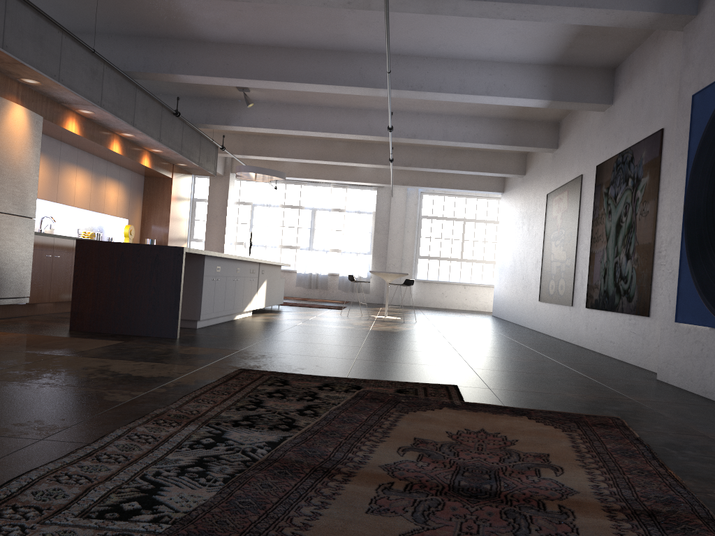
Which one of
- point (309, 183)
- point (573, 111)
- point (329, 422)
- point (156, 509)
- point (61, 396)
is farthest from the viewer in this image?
point (309, 183)

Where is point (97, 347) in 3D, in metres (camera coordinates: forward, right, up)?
(5.39, -2.50, -0.57)

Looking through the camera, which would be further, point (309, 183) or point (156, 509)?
point (309, 183)

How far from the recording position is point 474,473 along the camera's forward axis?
2.47m

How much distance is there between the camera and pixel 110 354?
16.4 ft

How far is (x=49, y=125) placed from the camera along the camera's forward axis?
7.95m

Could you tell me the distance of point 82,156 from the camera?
962 centimetres

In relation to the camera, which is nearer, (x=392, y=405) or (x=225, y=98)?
(x=392, y=405)

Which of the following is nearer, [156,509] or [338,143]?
[156,509]

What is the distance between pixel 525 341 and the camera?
9.40 metres

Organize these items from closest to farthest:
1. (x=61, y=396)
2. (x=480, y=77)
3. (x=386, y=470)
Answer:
1. (x=386, y=470)
2. (x=61, y=396)
3. (x=480, y=77)

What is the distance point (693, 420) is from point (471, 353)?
325 centimetres

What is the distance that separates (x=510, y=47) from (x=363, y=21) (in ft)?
6.53

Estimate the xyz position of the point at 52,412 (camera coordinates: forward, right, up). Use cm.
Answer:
(304, -163, -64)

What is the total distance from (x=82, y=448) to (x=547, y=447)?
2043mm

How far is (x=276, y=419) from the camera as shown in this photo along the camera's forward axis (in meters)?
3.15

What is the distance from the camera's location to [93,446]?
2445 mm

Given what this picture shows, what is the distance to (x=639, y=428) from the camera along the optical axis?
3.68 meters

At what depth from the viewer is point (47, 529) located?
1.67 meters

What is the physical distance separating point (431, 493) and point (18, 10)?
6.53 metres

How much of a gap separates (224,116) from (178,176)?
158 cm

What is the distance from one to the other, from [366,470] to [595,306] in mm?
7110

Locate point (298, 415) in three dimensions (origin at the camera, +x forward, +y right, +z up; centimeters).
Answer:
(329, -45, -71)
